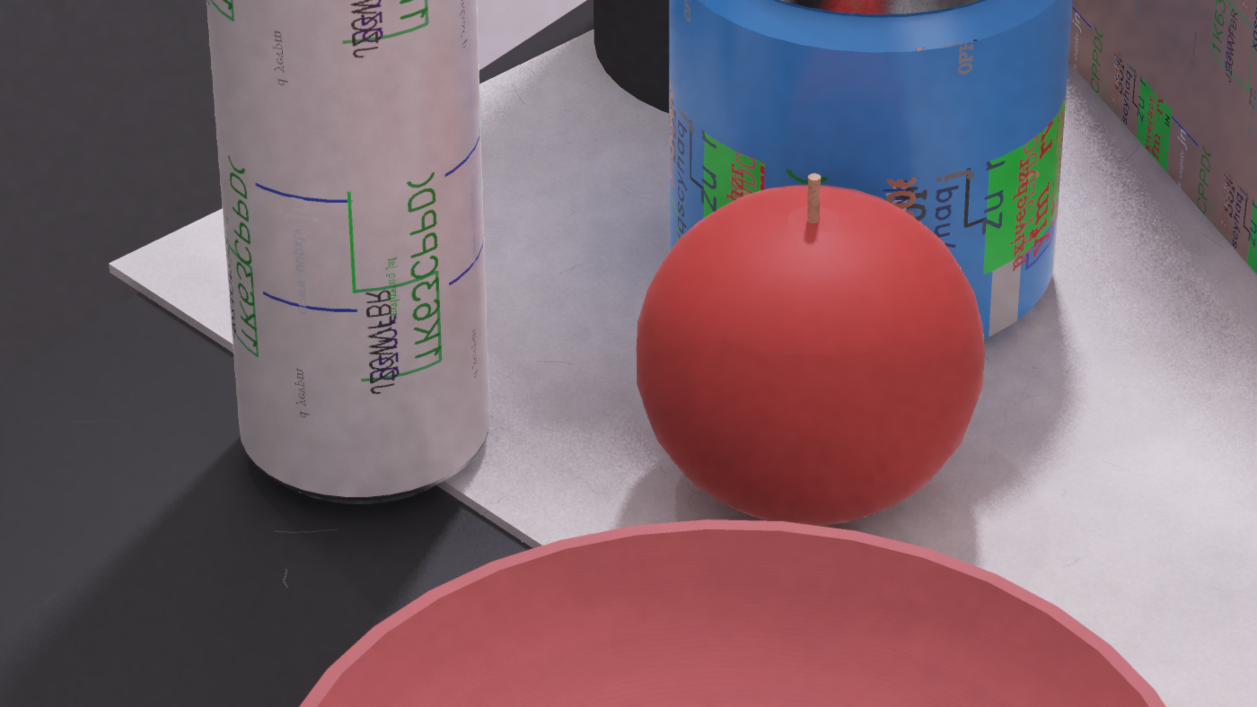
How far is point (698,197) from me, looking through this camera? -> 84.2 cm
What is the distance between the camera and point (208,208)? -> 148.6 cm
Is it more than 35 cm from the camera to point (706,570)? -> Yes
